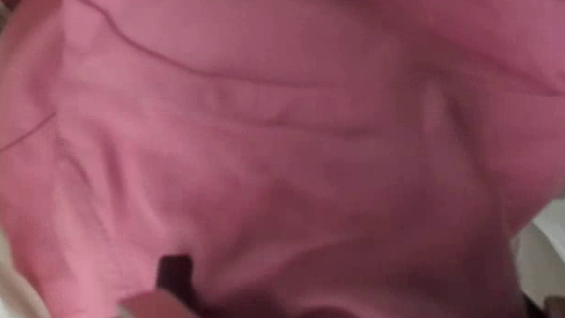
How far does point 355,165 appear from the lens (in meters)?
0.135

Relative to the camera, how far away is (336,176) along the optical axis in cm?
13.4

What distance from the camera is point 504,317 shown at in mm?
132

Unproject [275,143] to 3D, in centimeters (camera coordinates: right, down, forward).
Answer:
(-0.2, -0.3, 13.6)

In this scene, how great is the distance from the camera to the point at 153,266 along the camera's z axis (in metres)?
0.144

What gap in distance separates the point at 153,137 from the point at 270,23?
0.033 metres

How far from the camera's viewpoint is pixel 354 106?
13.6 cm

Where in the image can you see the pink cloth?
(270, 74)

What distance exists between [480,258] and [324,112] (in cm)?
4.1

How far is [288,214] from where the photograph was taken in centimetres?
13.3

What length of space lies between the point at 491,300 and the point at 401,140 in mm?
35

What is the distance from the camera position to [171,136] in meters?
0.140

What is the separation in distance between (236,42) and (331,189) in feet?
0.116

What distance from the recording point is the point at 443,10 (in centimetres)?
14.7

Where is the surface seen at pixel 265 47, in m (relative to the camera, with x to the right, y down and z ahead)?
(-0.004, -0.022, 0.137)
